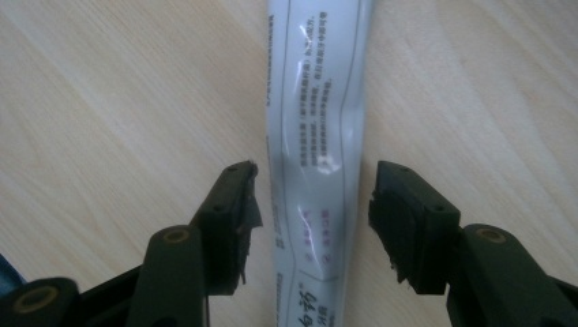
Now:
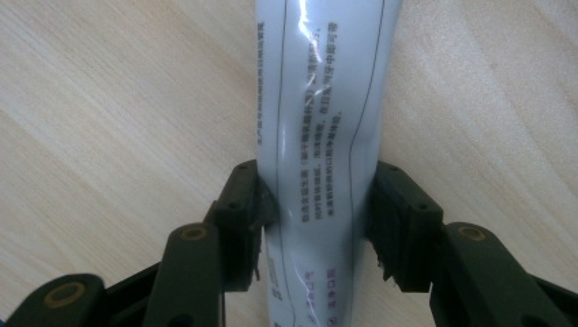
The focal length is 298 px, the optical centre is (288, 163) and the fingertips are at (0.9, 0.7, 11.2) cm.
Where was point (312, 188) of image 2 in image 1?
[309, 139]
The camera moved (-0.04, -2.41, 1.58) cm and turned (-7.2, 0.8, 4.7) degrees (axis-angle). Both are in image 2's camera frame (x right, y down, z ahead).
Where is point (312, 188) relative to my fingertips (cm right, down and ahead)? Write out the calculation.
In image 1: (309, 139)
Lens distortion: small
With the camera's turn undone = (309, 139) rotated by (7.2, -0.8, -4.7) degrees = (302, 99)
Disparity in y = 99 - 188 = -89 px
Pixels from centre = 99 - 163 = -64 px
Depth = (focal length * move down - pixels from centre * move ahead) / disparity = (298 * (-2.41) - (-64) * 1.58) / (-89) = (-718.18 - (-101.12)) / (-89) = -617.06 / (-89) = 6.9 cm
Right of the camera = (x - centre x) * depth / focal length = (312 - 288) * 6.9 / 298 = 0.6 cm
Down from the camera = (y - centre y) * depth / focal length = (188 - 163) * 6.9 / 298 = 0.6 cm
From the fingertips = (right, down, depth) - fingertips = (0.6, 0.6, 6.9) - (0.9, 0.7, 11.2) = (-0.3, -0.1, -4.3) cm
Is that point where the fingertips would close? maybe
